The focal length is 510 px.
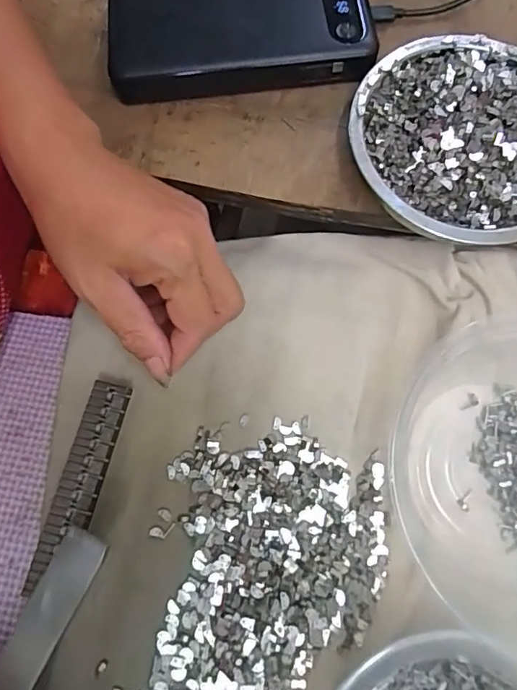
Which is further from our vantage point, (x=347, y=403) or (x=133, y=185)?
(x=347, y=403)

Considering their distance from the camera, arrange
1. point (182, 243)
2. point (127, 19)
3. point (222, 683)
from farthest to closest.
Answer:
point (127, 19) → point (222, 683) → point (182, 243)

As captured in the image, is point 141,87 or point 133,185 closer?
point 133,185

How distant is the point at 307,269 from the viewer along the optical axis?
30.2 cm

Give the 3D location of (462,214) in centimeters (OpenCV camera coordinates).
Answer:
(10.7, -7.1, 25.6)

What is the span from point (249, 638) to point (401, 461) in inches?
4.18

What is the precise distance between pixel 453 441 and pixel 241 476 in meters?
0.112

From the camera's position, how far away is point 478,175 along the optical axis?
24.9 cm

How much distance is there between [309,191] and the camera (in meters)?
0.271

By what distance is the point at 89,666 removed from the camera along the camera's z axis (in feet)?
0.833

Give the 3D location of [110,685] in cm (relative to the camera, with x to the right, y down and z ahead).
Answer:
(-6.4, 14.3, 25.2)

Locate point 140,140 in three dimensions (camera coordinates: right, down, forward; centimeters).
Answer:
(-6.9, -12.3, 28.5)

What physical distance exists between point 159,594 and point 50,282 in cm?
17.8

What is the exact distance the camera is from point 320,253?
0.308m

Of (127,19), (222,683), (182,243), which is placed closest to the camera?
(182,243)

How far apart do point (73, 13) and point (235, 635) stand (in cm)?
36.3

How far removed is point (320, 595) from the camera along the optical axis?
250 millimetres

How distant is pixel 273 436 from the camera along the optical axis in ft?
0.888

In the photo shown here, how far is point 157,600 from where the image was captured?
0.258 meters

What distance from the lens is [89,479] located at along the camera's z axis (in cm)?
26.3

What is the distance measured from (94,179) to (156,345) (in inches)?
3.23

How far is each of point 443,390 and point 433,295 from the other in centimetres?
5.1
